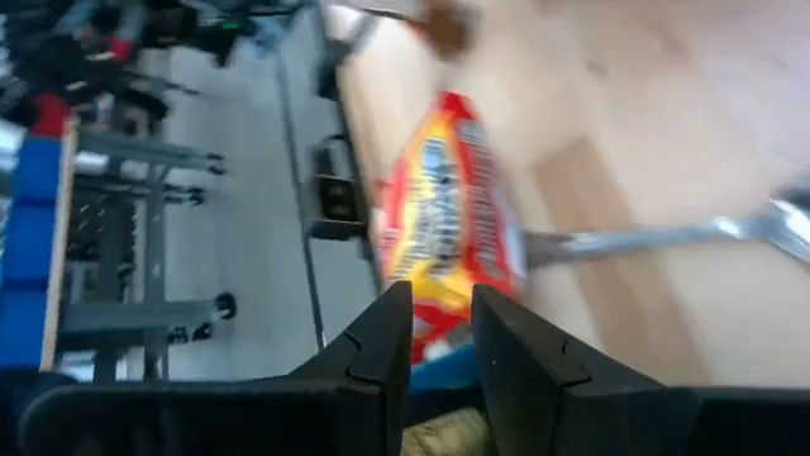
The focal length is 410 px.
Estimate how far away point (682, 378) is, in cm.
17.3
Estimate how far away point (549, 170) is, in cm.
22.8
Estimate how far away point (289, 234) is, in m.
2.285
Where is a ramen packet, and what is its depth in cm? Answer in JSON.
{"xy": [448, 234], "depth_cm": 21.2}
